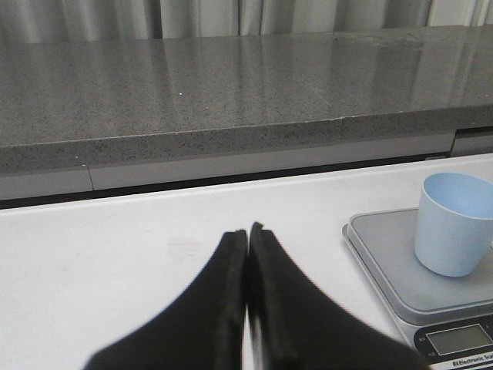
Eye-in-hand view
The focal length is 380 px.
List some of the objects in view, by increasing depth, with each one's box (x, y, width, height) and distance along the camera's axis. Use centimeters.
light blue cup: [414, 173, 79, 104]; 33.8 cm
gray digital scale: [343, 209, 150, 161]; 35.4 cm

